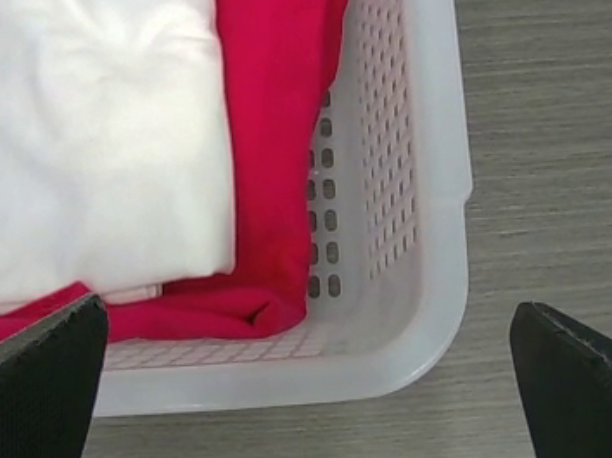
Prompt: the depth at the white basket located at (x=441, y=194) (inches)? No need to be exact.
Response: 9in.

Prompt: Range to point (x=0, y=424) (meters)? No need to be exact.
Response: 0.10m.

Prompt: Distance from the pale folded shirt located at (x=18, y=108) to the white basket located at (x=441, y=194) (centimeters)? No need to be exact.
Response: 18cm.

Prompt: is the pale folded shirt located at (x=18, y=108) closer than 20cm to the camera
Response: Nope.

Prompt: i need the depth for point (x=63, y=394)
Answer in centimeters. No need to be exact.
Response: 13cm.

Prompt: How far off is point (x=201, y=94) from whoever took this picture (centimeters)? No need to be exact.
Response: 28cm.

